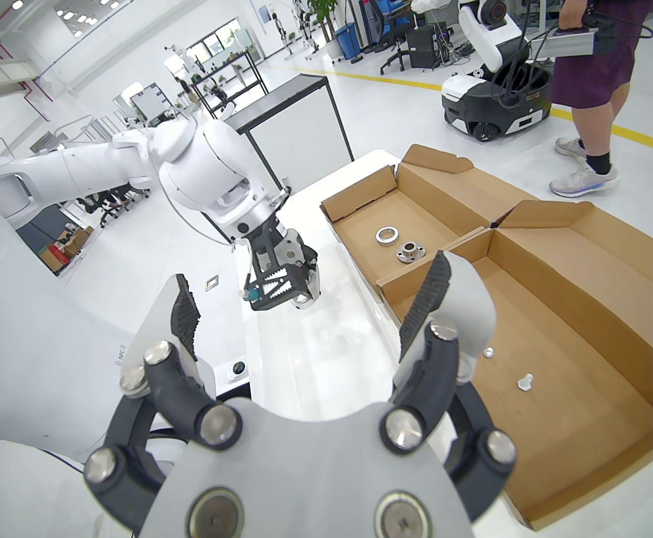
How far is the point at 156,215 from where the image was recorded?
3311mm

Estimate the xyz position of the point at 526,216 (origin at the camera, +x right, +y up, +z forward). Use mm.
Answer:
(359, 74, 398)

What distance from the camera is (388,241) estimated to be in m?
0.540

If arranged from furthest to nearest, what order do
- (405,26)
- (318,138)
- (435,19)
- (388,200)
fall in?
(405,26), (435,19), (318,138), (388,200)

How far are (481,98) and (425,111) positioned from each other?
0.841 meters

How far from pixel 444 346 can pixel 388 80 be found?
13.023ft

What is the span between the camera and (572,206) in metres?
0.424

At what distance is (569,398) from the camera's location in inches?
10.68

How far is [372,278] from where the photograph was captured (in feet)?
1.655

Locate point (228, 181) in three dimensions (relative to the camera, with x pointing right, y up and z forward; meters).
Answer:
(-0.103, 0.094, 0.294)

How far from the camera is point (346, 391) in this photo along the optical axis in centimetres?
39.0

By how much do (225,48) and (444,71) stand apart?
4464mm

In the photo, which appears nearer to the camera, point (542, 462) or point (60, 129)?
point (542, 462)

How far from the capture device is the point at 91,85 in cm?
448.3

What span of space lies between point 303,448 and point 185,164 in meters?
0.307

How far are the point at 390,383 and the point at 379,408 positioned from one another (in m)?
0.357

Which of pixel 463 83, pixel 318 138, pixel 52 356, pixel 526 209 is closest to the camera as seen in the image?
pixel 52 356

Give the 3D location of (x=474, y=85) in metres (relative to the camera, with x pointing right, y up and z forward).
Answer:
(1.077, 1.179, 1.568)

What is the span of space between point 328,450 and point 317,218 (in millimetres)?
683

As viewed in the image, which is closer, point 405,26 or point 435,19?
point 435,19

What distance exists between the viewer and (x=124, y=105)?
15.607ft

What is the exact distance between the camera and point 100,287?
2.574 meters

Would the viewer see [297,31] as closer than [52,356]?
No
